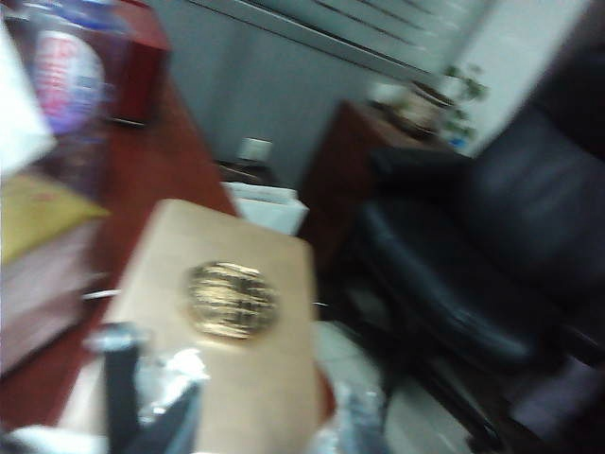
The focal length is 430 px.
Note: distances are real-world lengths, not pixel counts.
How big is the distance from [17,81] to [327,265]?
1.416m

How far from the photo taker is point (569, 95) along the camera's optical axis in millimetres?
1241

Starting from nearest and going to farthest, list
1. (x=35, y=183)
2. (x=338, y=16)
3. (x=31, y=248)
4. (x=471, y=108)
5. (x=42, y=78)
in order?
(x=31, y=248) < (x=35, y=183) < (x=42, y=78) < (x=338, y=16) < (x=471, y=108)

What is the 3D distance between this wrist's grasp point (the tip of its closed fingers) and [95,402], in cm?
8.2

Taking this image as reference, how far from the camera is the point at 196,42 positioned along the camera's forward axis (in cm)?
125.0

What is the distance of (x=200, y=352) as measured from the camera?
0.175 meters

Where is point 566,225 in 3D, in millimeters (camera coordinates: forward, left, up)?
(1183, -702, 7)

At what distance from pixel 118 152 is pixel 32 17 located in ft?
0.682

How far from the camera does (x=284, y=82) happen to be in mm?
1448

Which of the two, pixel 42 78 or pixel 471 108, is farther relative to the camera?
pixel 471 108

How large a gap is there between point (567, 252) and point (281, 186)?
0.972 meters

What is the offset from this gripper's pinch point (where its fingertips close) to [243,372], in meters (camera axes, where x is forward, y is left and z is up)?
(0.082, 0.018, -0.021)

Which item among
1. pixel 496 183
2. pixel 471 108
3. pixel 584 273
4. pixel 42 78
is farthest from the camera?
pixel 471 108

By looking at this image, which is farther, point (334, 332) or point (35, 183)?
point (334, 332)

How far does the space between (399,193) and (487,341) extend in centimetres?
47.5

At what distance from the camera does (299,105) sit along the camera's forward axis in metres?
1.526

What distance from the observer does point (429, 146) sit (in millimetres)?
1511

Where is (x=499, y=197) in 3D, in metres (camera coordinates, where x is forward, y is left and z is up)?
(1.283, -0.563, 0.092)

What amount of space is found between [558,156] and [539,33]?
0.469 m

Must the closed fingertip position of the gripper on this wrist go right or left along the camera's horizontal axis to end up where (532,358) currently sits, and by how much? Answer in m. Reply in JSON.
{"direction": "right", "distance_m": 0.488}

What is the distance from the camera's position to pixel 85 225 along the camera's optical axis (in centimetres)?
21.8

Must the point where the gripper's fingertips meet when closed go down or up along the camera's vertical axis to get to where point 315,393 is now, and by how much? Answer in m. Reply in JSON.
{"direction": "down", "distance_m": 0.033}

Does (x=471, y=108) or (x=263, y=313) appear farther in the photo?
(x=471, y=108)

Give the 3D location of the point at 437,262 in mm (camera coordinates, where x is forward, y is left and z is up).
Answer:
(1070, -316, -86)

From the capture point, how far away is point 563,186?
47.38 inches

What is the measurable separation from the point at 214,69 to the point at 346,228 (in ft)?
2.202

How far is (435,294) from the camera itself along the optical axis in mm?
1002
